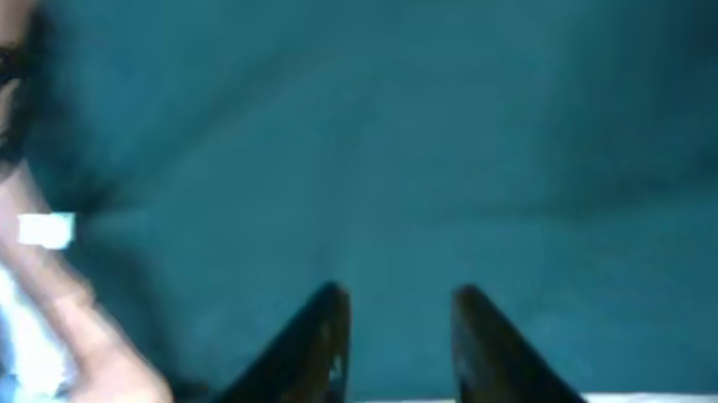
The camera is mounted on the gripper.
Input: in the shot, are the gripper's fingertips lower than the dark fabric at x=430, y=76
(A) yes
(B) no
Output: (A) yes
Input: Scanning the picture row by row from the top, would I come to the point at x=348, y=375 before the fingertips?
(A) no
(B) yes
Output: (A) no
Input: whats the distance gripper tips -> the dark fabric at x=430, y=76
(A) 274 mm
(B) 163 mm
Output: (B) 163 mm
